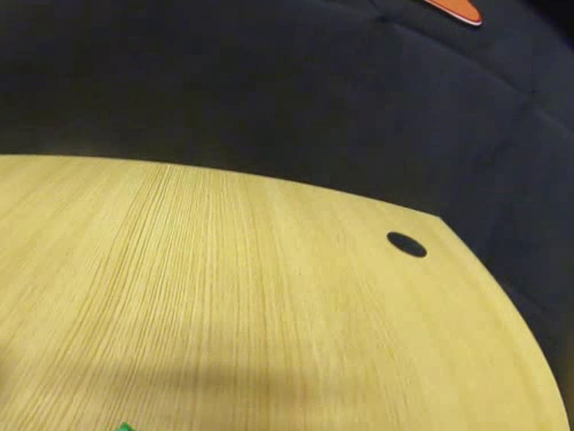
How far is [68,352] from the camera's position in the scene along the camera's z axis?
0.541 ft

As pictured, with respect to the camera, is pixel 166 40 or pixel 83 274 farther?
pixel 166 40

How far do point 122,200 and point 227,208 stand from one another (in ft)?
0.37

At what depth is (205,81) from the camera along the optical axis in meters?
0.42

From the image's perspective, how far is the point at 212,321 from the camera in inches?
8.99

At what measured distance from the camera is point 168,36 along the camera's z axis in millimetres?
374

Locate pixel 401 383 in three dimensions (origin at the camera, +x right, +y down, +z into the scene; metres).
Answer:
(0.094, 0.120, 0.231)

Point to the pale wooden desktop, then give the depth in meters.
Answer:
[180,283], 0.254 meters

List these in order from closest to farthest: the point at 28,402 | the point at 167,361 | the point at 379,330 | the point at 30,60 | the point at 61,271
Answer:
the point at 28,402, the point at 167,361, the point at 61,271, the point at 379,330, the point at 30,60

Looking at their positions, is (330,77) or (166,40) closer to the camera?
(166,40)

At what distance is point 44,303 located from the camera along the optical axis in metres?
0.19

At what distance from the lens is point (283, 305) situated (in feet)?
0.88

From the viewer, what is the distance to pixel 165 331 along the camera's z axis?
0.677 feet

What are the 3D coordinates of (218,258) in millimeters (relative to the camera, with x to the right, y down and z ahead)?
(-57, 41, 300)

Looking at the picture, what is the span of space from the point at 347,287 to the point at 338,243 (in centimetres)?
7.9

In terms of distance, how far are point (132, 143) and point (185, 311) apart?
31.2 cm

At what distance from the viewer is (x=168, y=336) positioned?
20.4 centimetres

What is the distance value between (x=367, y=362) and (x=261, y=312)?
88 mm
